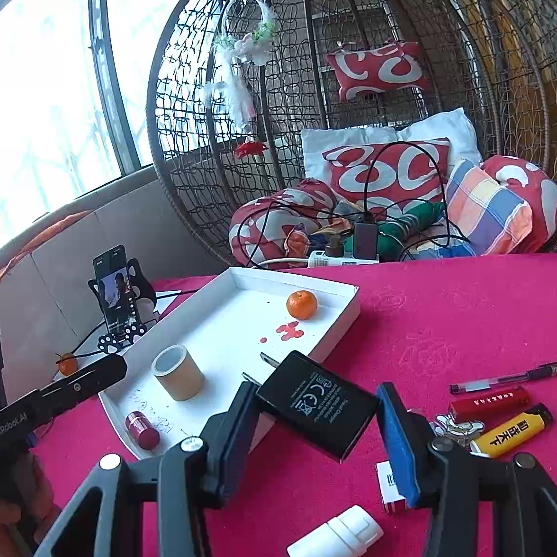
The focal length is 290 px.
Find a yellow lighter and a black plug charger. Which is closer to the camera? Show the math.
Yellow lighter: at (513, 433), depth ≈ 18.0 cm
Black plug charger: at (331, 411), depth ≈ 10.7 cm
Comparison: 10.7 < 18.0
Answer: black plug charger
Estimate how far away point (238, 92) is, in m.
0.518
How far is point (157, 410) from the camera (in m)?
0.307
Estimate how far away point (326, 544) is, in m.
0.141
